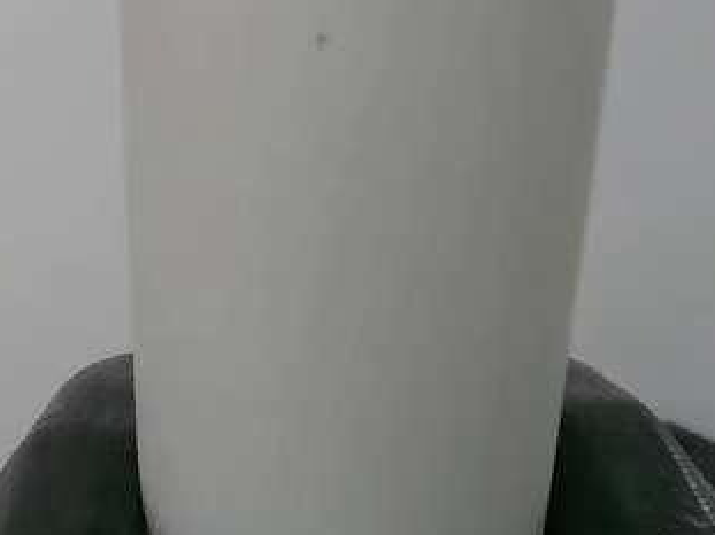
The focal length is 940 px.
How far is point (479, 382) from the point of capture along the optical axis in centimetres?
6.2

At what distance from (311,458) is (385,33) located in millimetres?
27

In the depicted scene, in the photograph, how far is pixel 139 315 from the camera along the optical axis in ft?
0.220

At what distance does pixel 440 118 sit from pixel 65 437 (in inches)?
1.46

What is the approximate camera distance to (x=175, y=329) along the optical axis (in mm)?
63

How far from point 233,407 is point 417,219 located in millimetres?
17

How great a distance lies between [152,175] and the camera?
0.207 ft

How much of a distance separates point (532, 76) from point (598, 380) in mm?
33

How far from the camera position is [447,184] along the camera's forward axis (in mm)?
59

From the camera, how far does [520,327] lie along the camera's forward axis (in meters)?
0.063

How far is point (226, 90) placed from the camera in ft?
0.194

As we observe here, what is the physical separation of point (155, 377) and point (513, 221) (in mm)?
27

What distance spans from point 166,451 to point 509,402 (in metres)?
0.024

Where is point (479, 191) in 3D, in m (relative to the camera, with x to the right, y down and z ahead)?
(0.008, -0.005, 0.060)

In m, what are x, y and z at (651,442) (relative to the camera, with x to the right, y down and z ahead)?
(0.023, 0.014, 0.074)

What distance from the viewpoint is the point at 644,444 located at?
0.242ft

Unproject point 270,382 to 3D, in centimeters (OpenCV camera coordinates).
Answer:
(-0.6, 0.7, 6.0)

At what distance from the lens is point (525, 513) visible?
6.8cm
